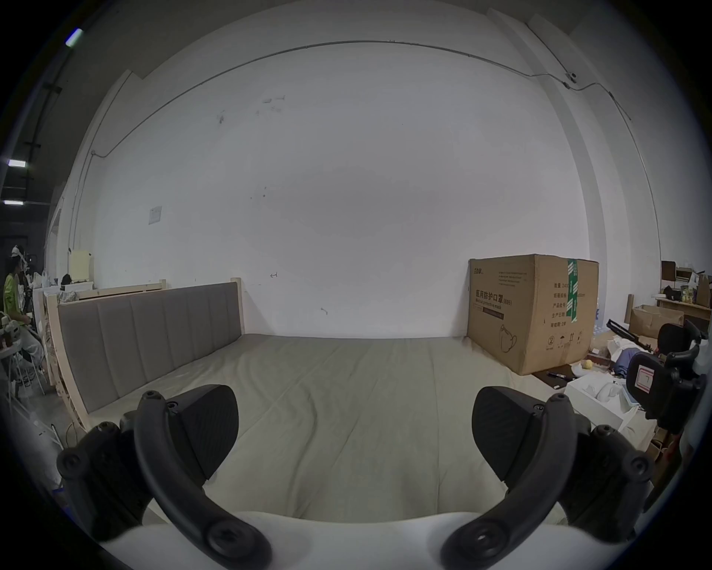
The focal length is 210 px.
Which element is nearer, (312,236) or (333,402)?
(333,402)

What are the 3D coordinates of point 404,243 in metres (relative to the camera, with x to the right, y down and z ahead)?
(0.291, -0.255, 1.232)

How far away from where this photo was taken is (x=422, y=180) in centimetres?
119.1

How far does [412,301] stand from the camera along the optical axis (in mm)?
1254

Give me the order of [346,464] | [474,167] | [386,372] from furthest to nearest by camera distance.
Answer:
[474,167] → [386,372] → [346,464]

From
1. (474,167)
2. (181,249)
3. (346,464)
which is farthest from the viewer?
(181,249)

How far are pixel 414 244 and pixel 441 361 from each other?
0.69m

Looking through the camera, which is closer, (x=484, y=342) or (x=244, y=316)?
(x=484, y=342)

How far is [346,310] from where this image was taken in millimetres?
1282

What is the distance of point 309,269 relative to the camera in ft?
4.20

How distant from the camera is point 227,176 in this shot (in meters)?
1.26

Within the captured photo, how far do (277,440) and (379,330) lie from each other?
0.94 m

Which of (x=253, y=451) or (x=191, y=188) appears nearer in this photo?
(x=253, y=451)

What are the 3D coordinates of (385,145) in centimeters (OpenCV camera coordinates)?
(19.4, -93.1, 118.7)

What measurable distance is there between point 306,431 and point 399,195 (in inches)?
50.04

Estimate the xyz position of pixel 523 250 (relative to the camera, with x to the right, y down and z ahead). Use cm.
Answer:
(117.6, -24.8, 117.0)

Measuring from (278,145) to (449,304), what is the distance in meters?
1.60

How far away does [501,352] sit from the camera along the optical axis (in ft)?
2.68

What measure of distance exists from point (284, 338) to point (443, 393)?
0.97 metres

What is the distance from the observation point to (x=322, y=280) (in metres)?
1.28

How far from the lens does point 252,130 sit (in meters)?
1.22

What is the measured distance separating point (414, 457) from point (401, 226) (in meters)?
1.15

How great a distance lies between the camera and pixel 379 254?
4.090 ft
